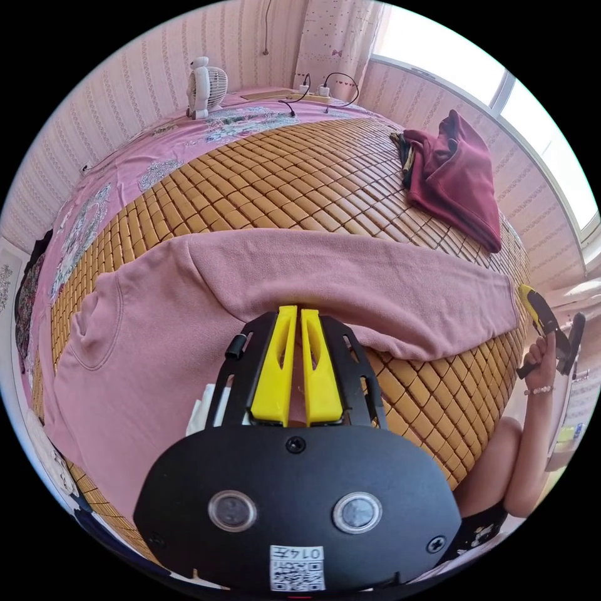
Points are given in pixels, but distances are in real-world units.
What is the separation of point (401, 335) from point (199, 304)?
0.711 feet

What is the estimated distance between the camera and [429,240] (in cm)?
23.5

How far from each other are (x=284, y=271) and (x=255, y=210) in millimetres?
121

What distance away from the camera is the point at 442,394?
0.169 metres

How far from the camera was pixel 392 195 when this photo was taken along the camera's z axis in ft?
0.851

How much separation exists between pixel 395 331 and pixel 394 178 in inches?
12.65

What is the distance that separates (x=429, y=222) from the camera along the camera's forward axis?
0.249 meters

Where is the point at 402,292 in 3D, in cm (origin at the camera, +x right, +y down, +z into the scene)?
(11.6, -1.7, 18.9)

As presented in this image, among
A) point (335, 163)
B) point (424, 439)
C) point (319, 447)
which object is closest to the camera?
point (319, 447)

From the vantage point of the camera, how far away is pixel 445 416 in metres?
0.160

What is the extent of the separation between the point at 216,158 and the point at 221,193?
144 mm

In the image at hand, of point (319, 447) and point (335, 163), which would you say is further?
point (335, 163)

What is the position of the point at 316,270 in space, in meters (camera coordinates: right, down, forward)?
(0.012, -0.037, 0.179)

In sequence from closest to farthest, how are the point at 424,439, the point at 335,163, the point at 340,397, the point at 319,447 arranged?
the point at 319,447
the point at 340,397
the point at 424,439
the point at 335,163

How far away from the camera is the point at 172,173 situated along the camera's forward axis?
247 mm

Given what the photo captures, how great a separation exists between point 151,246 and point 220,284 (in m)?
0.163

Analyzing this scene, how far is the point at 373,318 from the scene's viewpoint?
0.559 ft

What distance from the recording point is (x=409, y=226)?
0.239 m

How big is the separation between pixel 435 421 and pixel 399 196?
0.366m

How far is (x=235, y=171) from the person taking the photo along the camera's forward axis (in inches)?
9.74

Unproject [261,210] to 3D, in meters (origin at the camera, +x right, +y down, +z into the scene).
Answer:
(-0.060, -0.135, 0.223)

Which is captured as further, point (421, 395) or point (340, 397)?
point (421, 395)
